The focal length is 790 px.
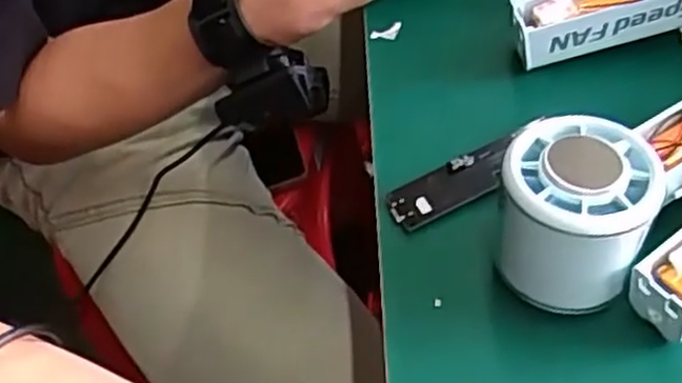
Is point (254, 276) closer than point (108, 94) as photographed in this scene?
No

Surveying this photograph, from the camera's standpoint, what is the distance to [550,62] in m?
0.401

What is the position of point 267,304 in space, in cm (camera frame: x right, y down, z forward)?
(-5.4, 8.4, 58.7)

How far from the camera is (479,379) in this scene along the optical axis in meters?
0.304

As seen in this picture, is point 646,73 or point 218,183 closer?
point 646,73

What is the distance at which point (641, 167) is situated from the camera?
0.286 metres

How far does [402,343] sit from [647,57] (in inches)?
7.95

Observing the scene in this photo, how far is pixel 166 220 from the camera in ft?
1.903

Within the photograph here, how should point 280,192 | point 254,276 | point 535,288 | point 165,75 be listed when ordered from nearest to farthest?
point 535,288 → point 165,75 → point 254,276 → point 280,192

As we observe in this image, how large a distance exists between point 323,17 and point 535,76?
0.408 ft

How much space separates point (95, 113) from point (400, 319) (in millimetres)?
257

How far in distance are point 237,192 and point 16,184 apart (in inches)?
7.75

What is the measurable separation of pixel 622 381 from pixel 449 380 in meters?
0.064

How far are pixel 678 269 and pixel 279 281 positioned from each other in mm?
347

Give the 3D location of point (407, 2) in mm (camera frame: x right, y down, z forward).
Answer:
(40, -112, 467)

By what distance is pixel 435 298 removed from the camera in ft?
1.091

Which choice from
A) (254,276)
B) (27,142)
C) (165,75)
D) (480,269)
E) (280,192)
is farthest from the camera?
(280,192)

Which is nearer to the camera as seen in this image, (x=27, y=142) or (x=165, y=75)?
(x=165, y=75)

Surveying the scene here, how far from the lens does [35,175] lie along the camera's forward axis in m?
0.642

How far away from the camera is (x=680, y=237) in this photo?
29.5 cm

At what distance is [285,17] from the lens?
441 millimetres

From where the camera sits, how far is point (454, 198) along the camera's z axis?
355 millimetres

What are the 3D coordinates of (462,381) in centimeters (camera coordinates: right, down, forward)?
(4.7, 7.4, 30.4)
